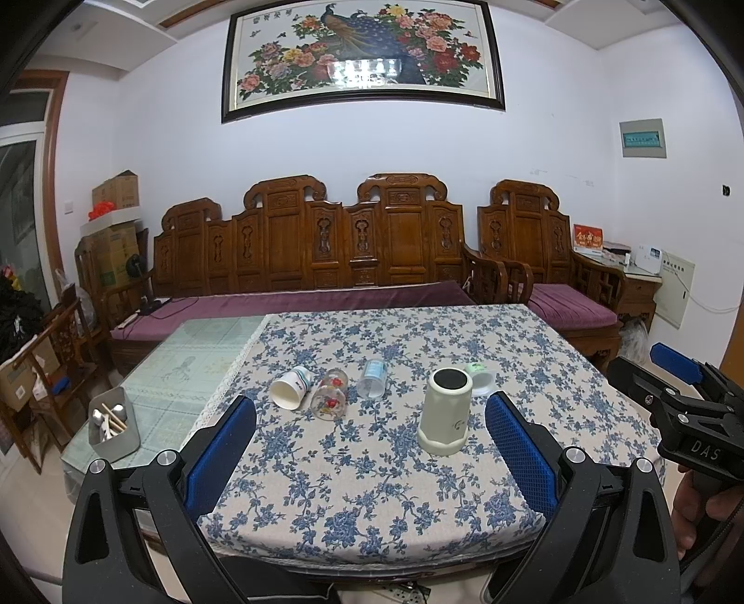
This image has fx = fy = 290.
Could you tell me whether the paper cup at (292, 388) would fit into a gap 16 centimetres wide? Yes
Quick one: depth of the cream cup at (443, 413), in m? Roughly 0.405 metres
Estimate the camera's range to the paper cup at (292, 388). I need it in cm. Roughly 54.2 centimetres
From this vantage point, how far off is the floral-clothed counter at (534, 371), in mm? Roughly 631 millimetres
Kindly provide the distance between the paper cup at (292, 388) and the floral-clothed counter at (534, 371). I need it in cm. Roughly 57.6 centimetres
